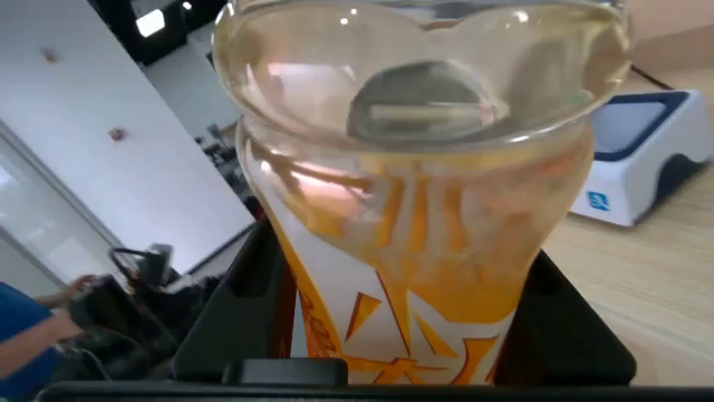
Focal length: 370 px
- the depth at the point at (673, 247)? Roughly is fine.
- 27 cm.
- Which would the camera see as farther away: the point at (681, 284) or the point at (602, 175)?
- The point at (602, 175).
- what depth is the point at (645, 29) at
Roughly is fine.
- 58 cm.
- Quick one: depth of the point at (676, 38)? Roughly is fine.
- 51 cm.
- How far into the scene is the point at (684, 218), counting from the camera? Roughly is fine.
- 28 cm.
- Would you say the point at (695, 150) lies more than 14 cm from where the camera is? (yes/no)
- Yes.
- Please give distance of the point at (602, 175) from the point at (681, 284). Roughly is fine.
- 9 cm.
